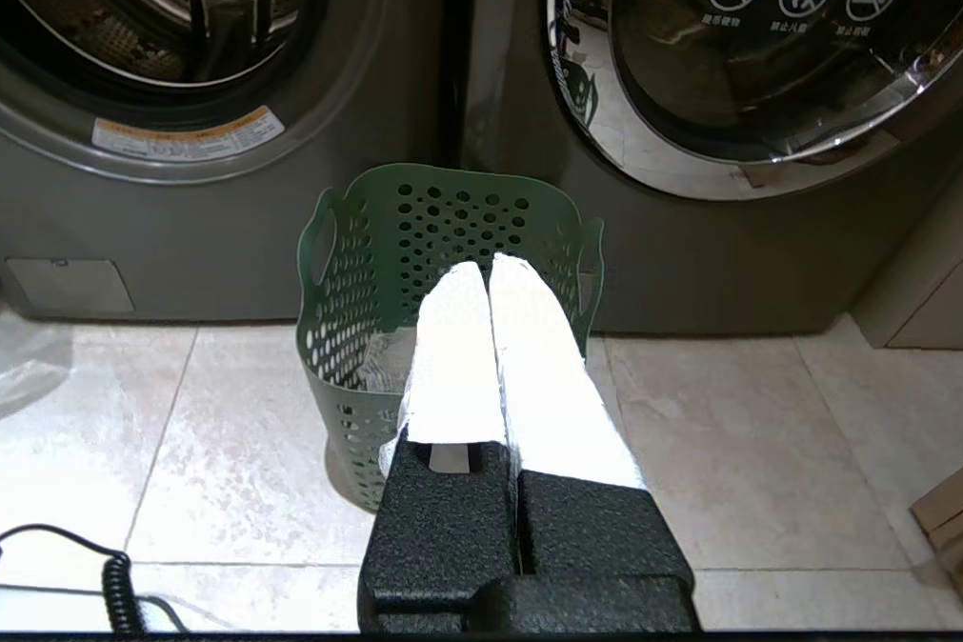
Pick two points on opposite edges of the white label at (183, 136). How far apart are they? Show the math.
True size: about 25.0 cm
Edges: (94, 144), (283, 129)
Size in the image = sqrt((283 - 94)^2 + (144 - 129)^2) = 190 px
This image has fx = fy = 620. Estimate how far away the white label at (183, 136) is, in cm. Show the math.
Depth = focal length * true size / size in the image = 620 * 25.0 / 190 = 81.6 cm
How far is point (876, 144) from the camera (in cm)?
78.5
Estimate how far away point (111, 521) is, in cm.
80.6
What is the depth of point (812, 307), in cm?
103.2
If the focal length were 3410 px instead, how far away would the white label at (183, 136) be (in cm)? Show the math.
Depth = focal length * true size / size in the image = 3410 * 25.0 / 190 = 448.7 cm
